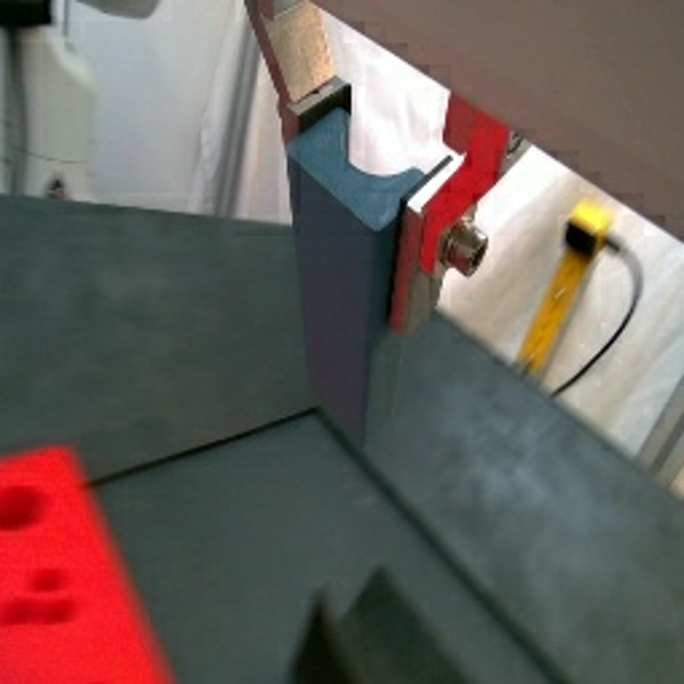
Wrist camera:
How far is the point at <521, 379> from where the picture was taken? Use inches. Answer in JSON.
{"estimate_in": 21.8}
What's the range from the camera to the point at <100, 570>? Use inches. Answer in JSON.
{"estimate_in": 11.1}
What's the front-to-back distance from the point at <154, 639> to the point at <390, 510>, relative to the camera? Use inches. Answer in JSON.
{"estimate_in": 8.1}
